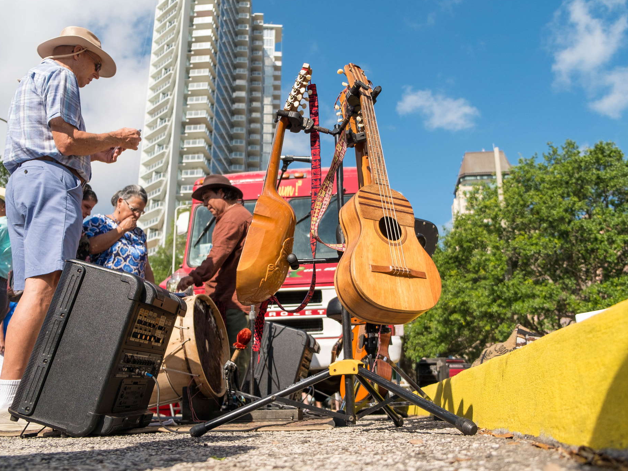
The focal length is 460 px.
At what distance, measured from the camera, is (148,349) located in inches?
99.8

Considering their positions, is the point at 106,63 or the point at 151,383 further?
the point at 106,63

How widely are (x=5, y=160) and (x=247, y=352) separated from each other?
258 centimetres

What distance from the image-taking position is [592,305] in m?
16.6

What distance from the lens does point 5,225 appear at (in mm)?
3892

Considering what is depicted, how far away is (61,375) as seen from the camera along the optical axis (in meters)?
2.13

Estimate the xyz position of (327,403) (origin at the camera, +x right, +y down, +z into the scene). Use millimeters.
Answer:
(236, 2891, 7938)

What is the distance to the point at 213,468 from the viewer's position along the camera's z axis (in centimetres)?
129

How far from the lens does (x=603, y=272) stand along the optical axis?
18272 millimetres

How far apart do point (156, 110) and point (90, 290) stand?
73670mm

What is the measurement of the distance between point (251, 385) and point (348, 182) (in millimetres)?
3609

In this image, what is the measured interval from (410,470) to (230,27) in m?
83.5

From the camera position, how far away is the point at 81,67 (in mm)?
3074

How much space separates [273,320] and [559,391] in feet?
16.9

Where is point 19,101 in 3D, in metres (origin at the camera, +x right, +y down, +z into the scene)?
(-1.75, -0.80, 2.71)

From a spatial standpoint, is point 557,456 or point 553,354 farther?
point 553,354

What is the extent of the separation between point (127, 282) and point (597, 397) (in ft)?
6.39

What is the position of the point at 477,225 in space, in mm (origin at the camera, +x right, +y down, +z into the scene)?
(7806, -480, 22055)

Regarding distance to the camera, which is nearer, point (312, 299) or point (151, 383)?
point (151, 383)

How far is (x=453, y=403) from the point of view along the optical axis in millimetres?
3062

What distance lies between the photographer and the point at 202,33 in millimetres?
65339

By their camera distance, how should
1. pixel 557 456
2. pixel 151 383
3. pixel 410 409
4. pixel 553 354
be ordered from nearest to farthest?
pixel 557 456 → pixel 553 354 → pixel 151 383 → pixel 410 409

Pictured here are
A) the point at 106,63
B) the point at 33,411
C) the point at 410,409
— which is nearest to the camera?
the point at 33,411
